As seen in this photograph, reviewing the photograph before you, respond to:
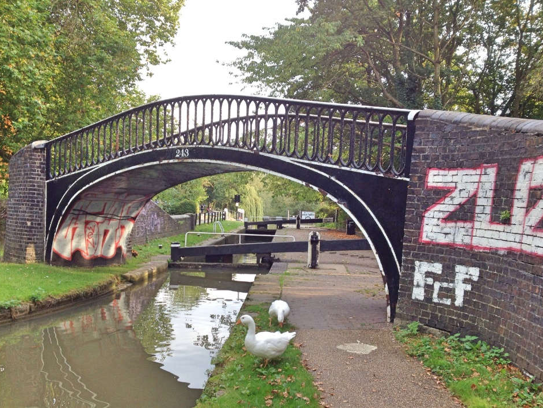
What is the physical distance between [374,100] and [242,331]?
11.0 metres

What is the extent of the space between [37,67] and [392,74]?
11785mm

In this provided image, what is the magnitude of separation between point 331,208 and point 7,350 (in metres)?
24.0

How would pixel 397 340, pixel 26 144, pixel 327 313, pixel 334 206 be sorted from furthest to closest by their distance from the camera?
1. pixel 334 206
2. pixel 26 144
3. pixel 327 313
4. pixel 397 340

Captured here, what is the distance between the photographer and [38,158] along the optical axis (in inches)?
455

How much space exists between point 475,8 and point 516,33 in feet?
5.88

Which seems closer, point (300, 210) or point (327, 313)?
point (327, 313)

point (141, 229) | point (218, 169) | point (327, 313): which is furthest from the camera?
point (141, 229)

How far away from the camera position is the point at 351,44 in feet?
47.1

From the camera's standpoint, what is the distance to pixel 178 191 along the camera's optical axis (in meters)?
30.1

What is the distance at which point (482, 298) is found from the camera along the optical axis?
5484 millimetres

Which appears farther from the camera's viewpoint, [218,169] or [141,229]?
[141,229]

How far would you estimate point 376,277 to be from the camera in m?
11.8

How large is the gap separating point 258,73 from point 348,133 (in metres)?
3.82

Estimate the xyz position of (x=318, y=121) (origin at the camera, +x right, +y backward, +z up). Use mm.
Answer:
(814, -7891, 1424)

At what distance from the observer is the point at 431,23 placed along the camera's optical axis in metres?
15.1

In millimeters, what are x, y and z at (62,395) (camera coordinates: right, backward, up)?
(-2453, -5285, -2250)

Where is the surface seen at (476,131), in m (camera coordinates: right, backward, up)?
(2.58, -5.75, 0.91)

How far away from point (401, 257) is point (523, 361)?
2444mm

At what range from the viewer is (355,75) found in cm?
1615

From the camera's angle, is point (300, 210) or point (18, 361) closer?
point (18, 361)

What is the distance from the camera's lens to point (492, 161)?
5470mm

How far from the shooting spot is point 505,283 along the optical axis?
505cm
